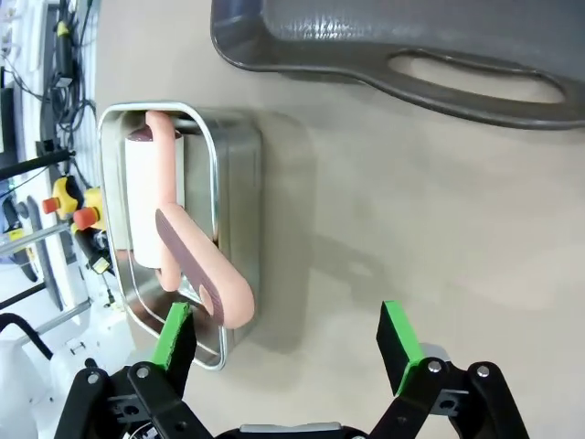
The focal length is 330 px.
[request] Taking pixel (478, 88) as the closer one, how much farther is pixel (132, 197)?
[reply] 9.6 cm
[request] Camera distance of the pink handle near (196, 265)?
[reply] 15.2 cm
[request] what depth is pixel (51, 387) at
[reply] 46.8 cm
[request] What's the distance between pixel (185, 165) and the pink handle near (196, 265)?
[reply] 12.3 cm
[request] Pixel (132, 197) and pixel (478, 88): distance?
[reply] 23.5 cm
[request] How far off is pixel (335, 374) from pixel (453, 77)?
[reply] 21.5 cm
